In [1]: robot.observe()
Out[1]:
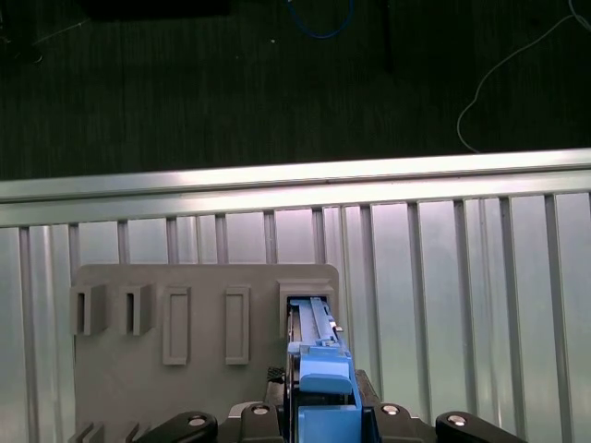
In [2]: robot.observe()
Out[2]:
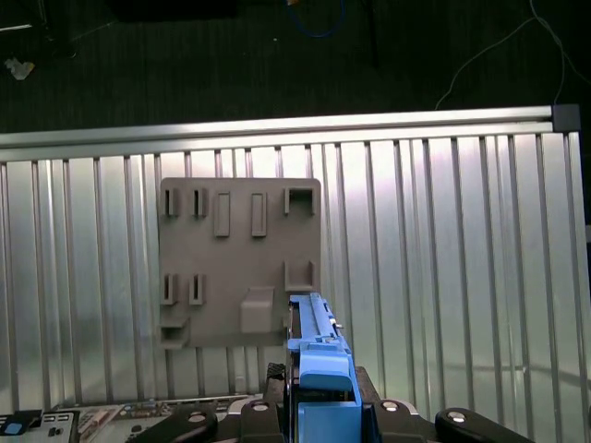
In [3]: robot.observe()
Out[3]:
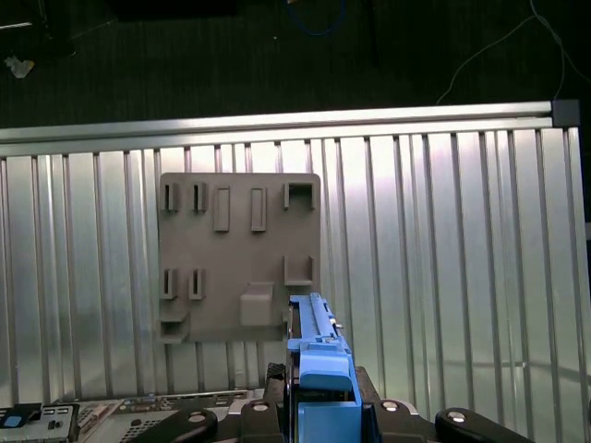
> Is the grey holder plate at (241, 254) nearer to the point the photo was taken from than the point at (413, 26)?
yes
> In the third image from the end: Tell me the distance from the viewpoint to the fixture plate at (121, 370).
approx. 28.5 centimetres
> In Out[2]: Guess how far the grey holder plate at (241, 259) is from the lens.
approx. 46.7 centimetres
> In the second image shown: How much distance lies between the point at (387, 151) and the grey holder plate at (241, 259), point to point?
approx. 24.1 centimetres
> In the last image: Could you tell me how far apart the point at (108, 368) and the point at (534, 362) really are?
approx. 57.2 centimetres
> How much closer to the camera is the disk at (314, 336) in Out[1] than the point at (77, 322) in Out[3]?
29.4 centimetres
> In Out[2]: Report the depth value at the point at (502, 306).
approx. 49.4 centimetres
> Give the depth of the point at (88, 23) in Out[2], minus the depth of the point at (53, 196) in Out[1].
97.5 centimetres
